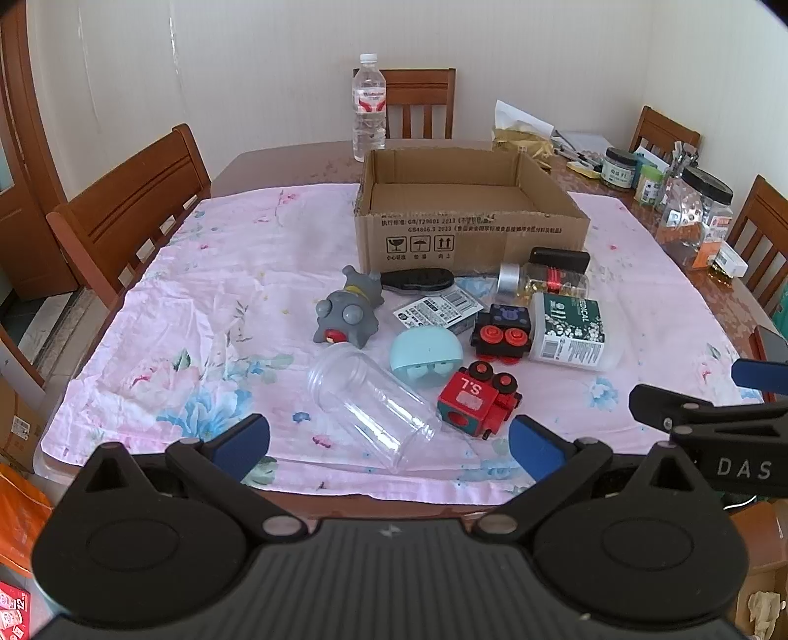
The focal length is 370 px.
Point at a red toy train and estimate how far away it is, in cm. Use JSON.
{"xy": [480, 399], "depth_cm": 25.1}
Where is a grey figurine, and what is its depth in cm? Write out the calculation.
Position in the image: (345, 314)
Edge pixels: (318, 302), (373, 309)
Apparent span = √((373 - 318)² + (309 - 302)²) = 55 px
True span ≈ 4.8 cm
Distance from the camera = focal length × true span / apparent span = 370 × 4.8 / 55 = 32.3 cm
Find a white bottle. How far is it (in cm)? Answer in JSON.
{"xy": [368, 83], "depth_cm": 56.0}
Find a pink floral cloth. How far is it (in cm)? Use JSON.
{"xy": [209, 343], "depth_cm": 32.3}
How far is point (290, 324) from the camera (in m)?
0.344
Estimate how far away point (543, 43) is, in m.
1.048
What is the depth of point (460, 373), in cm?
26.7
